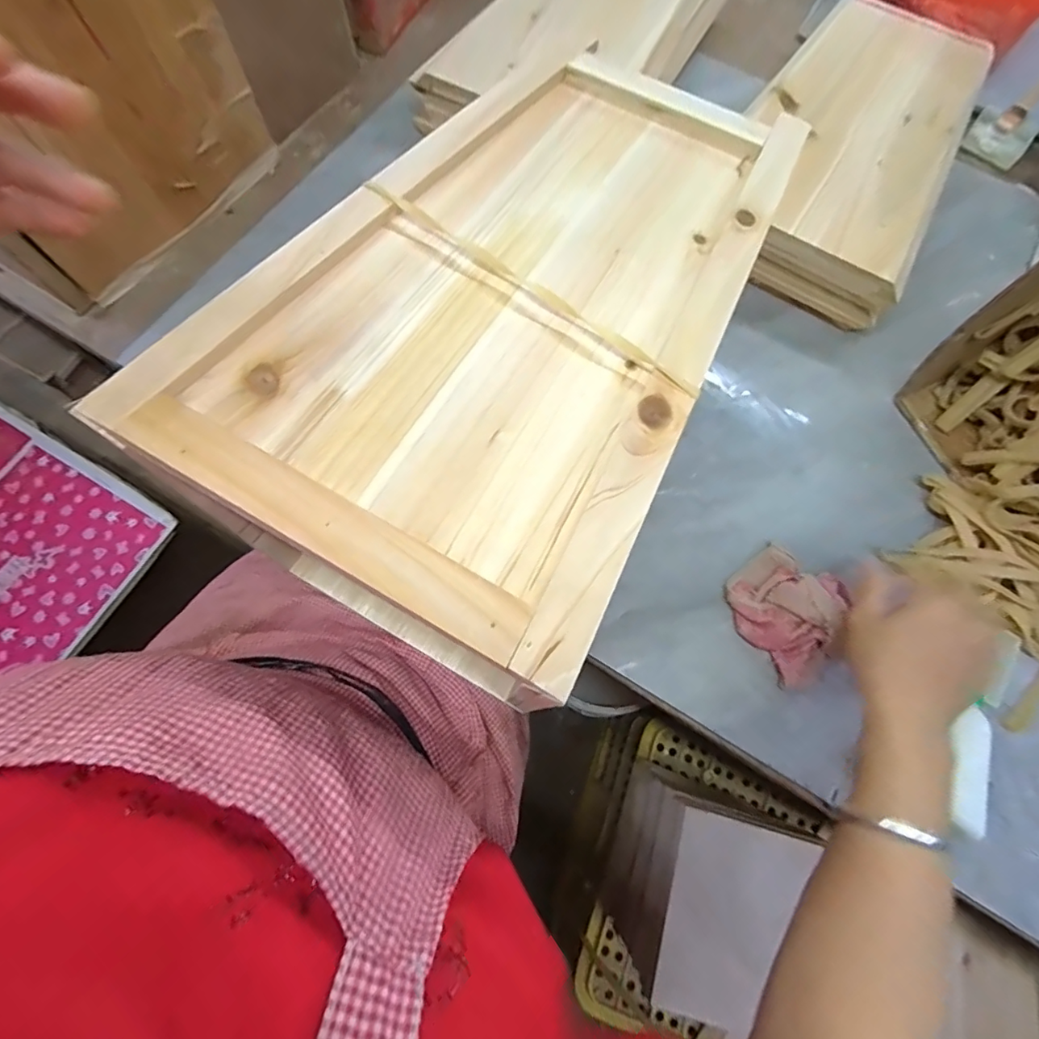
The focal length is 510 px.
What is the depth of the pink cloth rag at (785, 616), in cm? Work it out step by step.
Endpoints: (733, 573), (817, 673)
Physical span ≈ 11.7 cm
Apparent span = √((817 − 733)² + (673 − 573)²) = 131 px
Distance from the camera = focal length × physical span ÷ apparent span = 510 × 11.7 ÷ 131 = 45.5 cm
